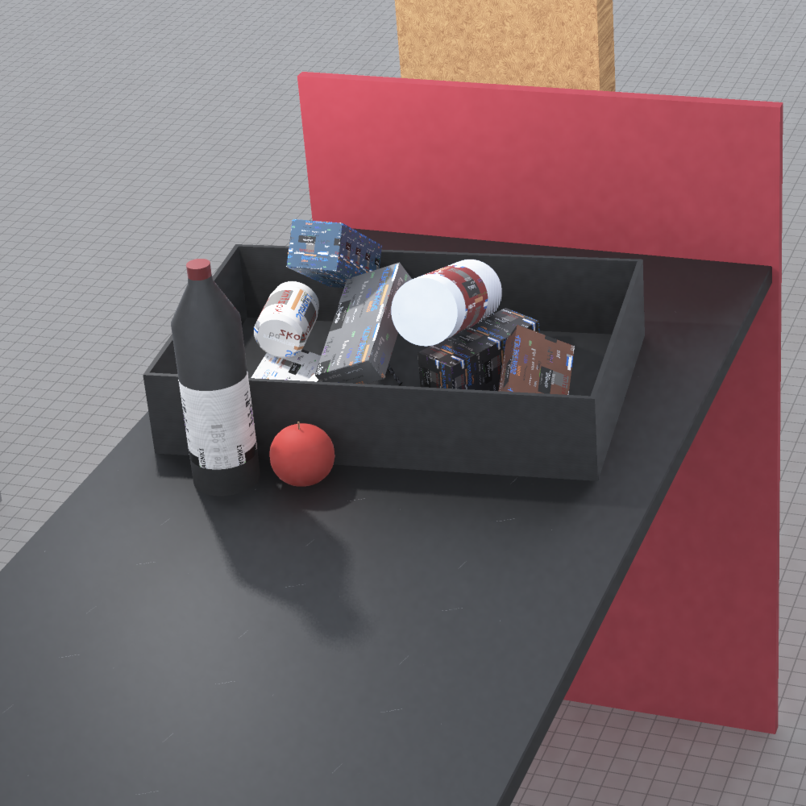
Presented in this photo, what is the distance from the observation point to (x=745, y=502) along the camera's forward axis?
11.568ft

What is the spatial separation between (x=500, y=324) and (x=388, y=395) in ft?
0.83

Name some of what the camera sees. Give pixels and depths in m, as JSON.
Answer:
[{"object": "jar", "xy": [287, 320], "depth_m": 2.992}]

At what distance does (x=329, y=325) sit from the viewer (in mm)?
3240

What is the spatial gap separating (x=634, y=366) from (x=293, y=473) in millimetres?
544

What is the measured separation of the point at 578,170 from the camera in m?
3.34

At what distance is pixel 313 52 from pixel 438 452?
4.13m

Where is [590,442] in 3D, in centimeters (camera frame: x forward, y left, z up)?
(278.3, -23.6, -5.0)

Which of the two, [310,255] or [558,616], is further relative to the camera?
[310,255]

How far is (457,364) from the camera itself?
2915mm

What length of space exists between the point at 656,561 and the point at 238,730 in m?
1.37

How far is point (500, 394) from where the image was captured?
278.0 cm

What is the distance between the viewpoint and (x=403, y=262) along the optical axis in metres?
3.17

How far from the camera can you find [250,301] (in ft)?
10.72

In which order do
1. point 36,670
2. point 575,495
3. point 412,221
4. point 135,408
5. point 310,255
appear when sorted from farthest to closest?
point 135,408
point 412,221
point 310,255
point 575,495
point 36,670

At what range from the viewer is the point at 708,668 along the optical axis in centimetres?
371.2

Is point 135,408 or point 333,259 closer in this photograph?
point 333,259

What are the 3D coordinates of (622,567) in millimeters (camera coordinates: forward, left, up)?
(2649, -264, -197)
